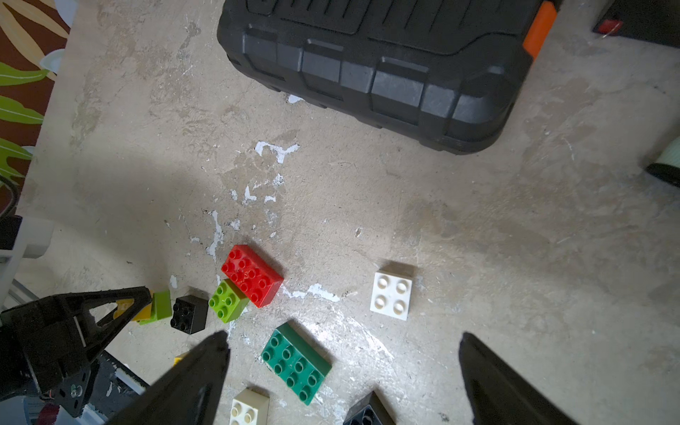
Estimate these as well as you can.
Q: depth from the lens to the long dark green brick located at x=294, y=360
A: ~9in
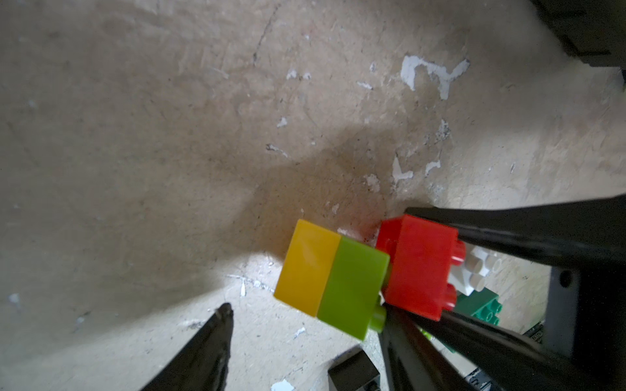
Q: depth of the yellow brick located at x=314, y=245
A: ~3in
